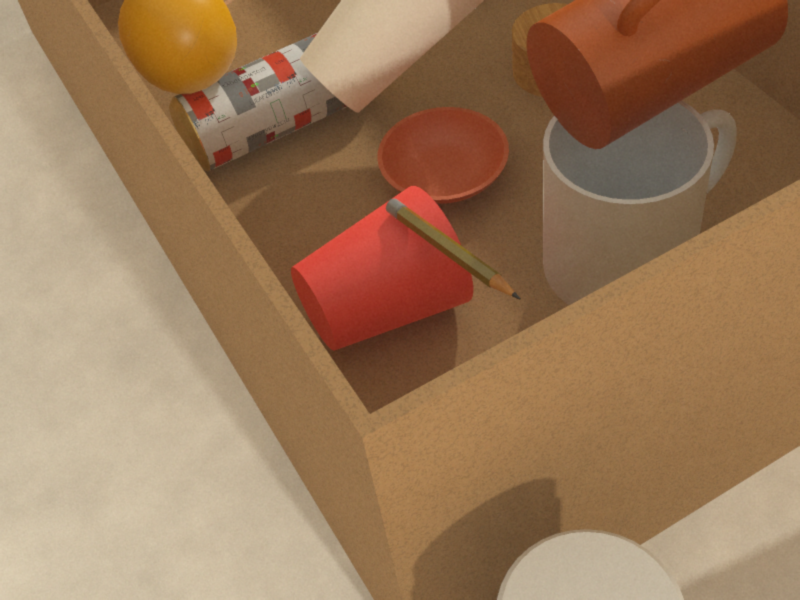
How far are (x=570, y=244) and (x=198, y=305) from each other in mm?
225

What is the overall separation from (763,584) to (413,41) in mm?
365

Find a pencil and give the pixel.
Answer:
(449,247)

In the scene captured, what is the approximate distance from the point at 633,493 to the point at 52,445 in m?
0.325

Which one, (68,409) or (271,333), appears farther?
(68,409)

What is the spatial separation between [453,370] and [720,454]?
8.52 inches

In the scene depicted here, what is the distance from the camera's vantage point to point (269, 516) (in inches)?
22.49

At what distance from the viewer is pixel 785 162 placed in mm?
685

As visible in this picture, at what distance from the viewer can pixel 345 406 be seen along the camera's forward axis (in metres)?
0.346

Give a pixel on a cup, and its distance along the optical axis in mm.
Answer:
[380, 275], 582 mm

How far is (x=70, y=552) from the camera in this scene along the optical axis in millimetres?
570

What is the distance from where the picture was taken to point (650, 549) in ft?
1.767

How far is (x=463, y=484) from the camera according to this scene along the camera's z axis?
1.298ft

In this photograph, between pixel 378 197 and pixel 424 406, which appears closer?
pixel 424 406

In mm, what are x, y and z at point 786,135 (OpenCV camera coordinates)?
(248, -106, 699)

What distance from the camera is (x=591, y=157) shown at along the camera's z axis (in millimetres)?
636

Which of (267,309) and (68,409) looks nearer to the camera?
(267,309)

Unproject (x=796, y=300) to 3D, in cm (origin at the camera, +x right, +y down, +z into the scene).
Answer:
(16.0, 0.0, 43.9)

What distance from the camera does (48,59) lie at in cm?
83.1
